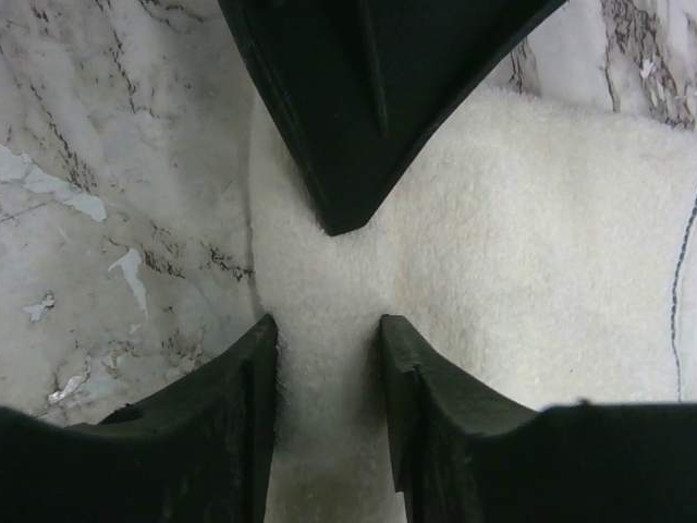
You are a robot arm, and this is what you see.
Input: Say the depth of the point at (257, 53). [centimetres] Digits only.
Output: 8.5
Input: Say the depth of the point at (347, 44). [centimetres] Digits only.
Output: 9.6
Input: Say the depth of the point at (522, 112). [centimetres] Digits only.
Output: 16.3
Input: Say the depth of the point at (273, 234). [centimetres] Digits only.
Output: 14.7
Input: Say the depth of the point at (276, 149). [centimetres] Digits only.
Output: 14.7
Input: Say the depth of the point at (462, 302). [centimetres] Digits only.
Output: 15.2
